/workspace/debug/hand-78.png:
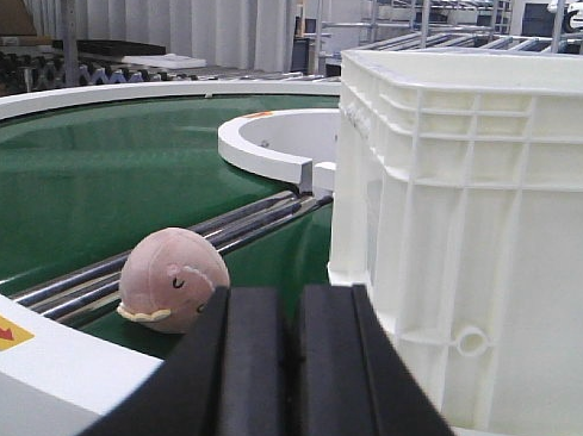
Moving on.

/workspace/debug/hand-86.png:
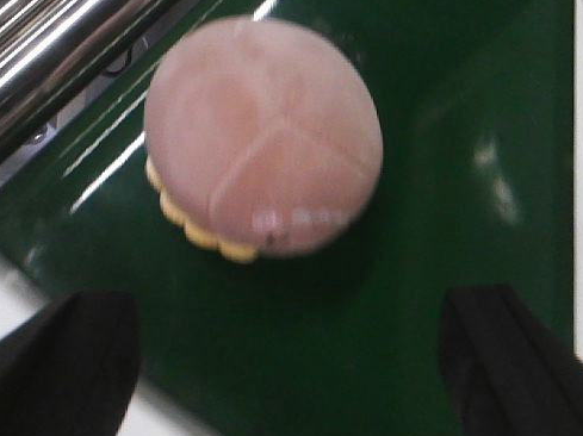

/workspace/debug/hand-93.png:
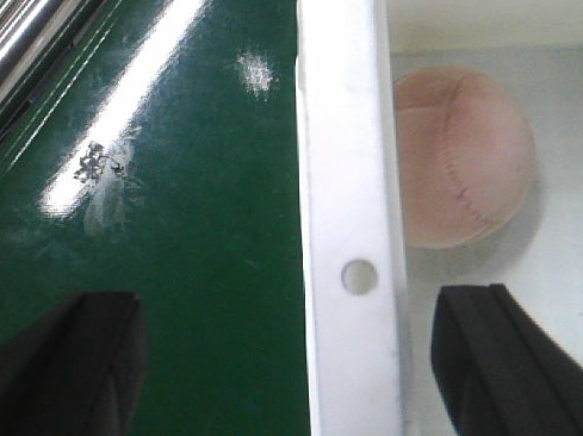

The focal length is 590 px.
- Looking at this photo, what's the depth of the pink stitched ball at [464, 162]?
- 27.0 cm
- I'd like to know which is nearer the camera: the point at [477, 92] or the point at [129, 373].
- the point at [129, 373]
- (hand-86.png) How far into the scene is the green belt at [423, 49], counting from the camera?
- 28.5 cm
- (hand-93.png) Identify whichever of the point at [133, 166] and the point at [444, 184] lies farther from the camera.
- the point at [133, 166]
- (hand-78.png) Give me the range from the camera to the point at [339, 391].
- 8.7 cm
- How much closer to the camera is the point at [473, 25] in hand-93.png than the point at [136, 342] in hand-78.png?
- 16.6 cm
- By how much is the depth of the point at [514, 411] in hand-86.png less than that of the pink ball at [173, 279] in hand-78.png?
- 37.1 cm
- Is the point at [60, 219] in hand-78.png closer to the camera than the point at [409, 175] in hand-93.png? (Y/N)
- N
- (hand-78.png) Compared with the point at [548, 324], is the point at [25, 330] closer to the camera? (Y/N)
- N
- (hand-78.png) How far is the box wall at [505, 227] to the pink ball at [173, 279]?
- 25.3 cm
